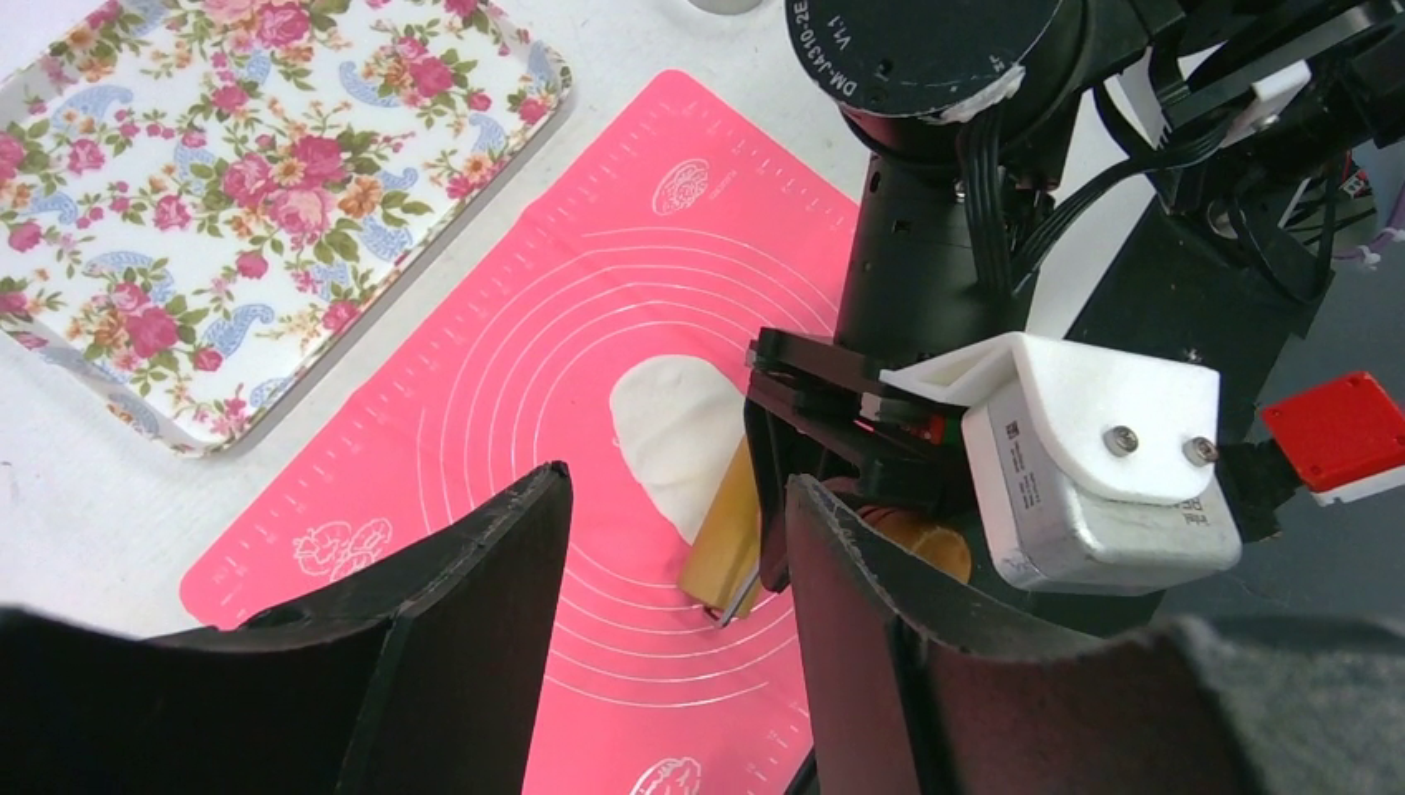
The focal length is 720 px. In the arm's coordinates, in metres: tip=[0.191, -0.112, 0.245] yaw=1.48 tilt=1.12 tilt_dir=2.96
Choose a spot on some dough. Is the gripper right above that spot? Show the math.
Dough: at (675, 401)
Going straight down, the gripper lands at: (609, 537)
Error right in the image ≈ 0.033 m
Error up in the image ≈ 0.074 m
Image right, in the arm's axes = (cos(yaw), sin(yaw)) = (cos(1.48), sin(1.48)) = (0.091, 0.996)
Image up, in the arm's axes = (-sin(yaw), cos(yaw)) = (-0.996, 0.091)
Move = error right × image right + error up × image up = 0.033 × (0.091, 0.996) + 0.074 × (-0.996, 0.091) = (-0.071, 0.040) m
New position = tip + move = (0.191, -0.112) + (-0.071, 0.040) = (0.120, -0.072) m
Length of the move = √((-0.071)² + 0.040²) = 0.081 m
Lined up (within 0.02 m)? 0.081 ≥ 0.02, so no
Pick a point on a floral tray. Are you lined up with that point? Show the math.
Floral tray: at (251, 141)
Going straight down, the gripper lands at: (609, 537)
Error right in the image ≈ -0.203 m
Error up in the image ≈ 0.209 m
Image right, in the arm's axes = (cos(yaw), sin(yaw)) = (cos(1.48), sin(1.48)) = (0.091, 0.996)
Image up, in the arm's axes = (-sin(yaw), cos(yaw)) = (-0.996, 0.091)
Move = error right × image right + error up × image up = -0.203 × (0.091, 0.996) + 0.209 × (-0.996, 0.091) = (-0.227, -0.183) m
New position = tip + move = (0.191, -0.112) + (-0.227, -0.183) = (-0.036, -0.295) m
Length of the move = √((-0.227)² + (-0.183)²) = 0.292 m
Lined up (within 0.02 m)? 0.292 ≥ 0.02, so no
